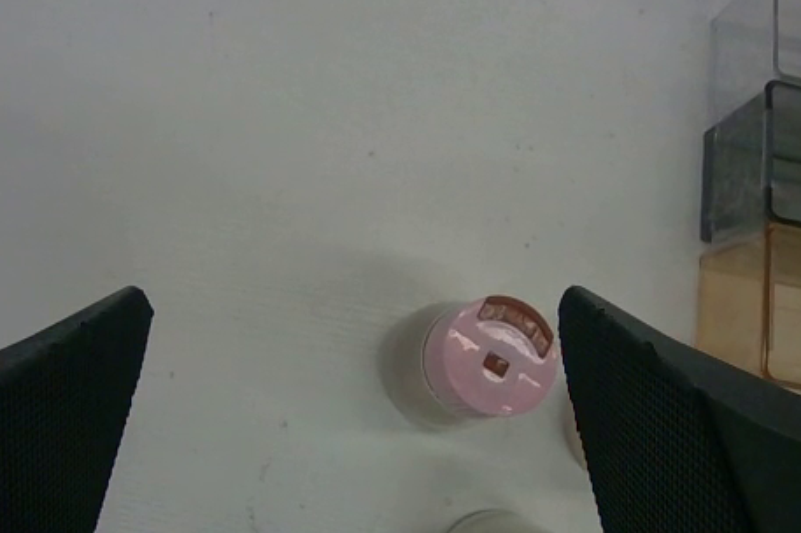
Q: Does reaching the pink-capped jar mean moving the hand left or right?
A: Right.
Q: What's the along-axis gap between the gripper tips and the pink-capped jar in inches?
A: 2.2 inches.
